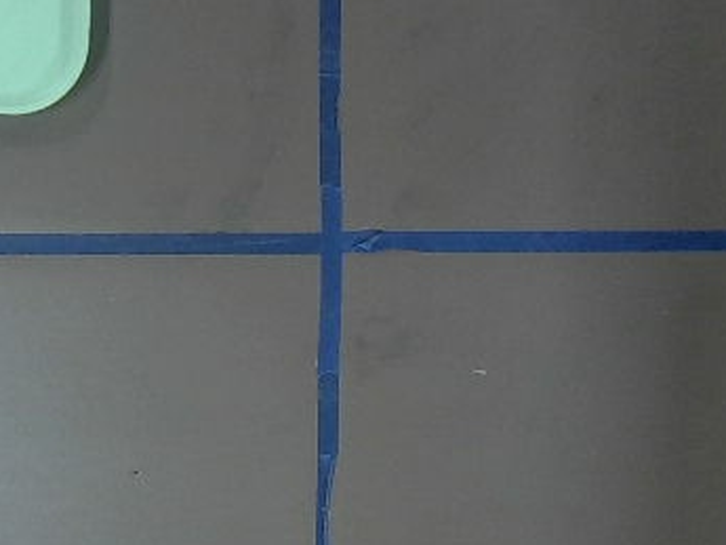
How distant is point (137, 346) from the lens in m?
0.450

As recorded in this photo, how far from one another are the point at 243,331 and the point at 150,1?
6.14 inches

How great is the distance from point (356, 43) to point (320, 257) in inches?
3.89

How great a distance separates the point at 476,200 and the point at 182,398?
0.546 ft

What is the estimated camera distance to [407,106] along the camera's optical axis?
46.4 centimetres

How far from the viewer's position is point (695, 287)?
485mm

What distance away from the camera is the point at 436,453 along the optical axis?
471mm

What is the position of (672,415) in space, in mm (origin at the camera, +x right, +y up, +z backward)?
(148, -70, -486)

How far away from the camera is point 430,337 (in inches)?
18.45

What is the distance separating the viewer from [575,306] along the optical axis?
1.567 feet

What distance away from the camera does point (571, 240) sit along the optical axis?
1.562 ft

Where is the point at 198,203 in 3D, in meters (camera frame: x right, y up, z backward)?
(-0.076, 0.032, -0.452)

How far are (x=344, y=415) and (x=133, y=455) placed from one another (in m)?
0.102

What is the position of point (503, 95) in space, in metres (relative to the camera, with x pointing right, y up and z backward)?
(0.064, 0.081, -0.470)

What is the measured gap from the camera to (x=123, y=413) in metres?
0.450

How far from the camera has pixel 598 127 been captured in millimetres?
476

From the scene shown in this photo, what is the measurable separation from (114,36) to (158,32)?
0.066ft

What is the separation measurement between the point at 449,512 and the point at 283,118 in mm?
203
